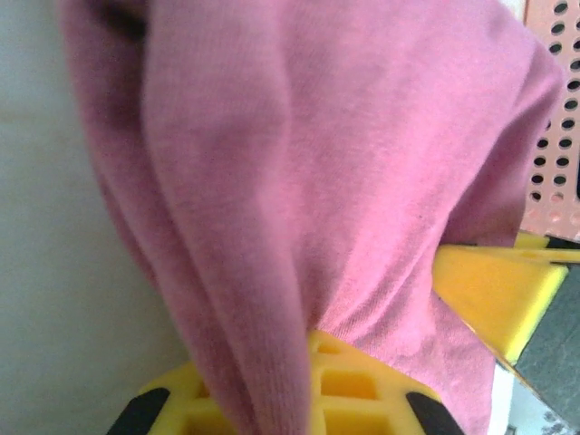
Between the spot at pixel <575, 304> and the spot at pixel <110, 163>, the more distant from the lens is the spot at pixel <575, 304>.
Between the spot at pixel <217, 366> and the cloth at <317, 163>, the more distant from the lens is the cloth at <317, 163>.
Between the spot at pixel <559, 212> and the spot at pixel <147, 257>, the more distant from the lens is the spot at pixel <559, 212>.
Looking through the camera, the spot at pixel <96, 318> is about 71 mm away.
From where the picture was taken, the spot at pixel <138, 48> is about 65 mm away.
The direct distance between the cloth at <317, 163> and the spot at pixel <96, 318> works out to 61 mm.
